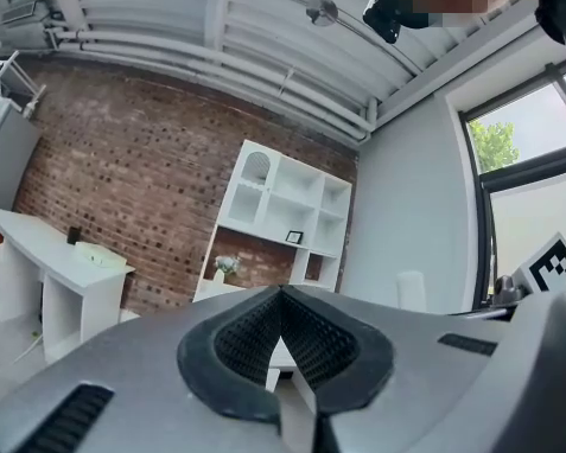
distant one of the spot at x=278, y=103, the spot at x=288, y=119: The spot at x=288, y=119.
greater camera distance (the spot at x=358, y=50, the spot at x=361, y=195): The spot at x=361, y=195.
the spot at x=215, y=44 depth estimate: 102.7 cm.
